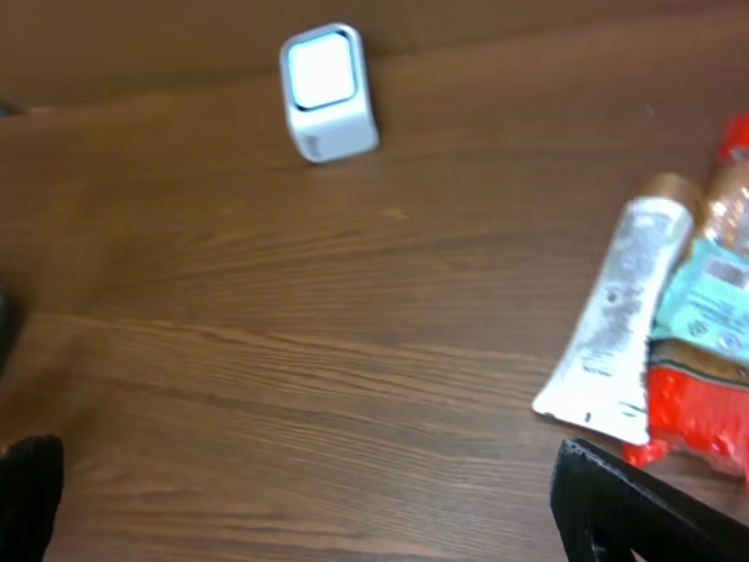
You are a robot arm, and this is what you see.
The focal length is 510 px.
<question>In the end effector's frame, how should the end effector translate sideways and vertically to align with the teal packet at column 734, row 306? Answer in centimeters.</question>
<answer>right by 28.2 cm, down by 8.3 cm</answer>
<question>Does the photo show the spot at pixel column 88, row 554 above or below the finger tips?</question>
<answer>below</answer>
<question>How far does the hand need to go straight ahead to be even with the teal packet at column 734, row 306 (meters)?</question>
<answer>~0.224 m</answer>
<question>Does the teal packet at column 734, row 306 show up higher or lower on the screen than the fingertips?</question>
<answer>higher</answer>
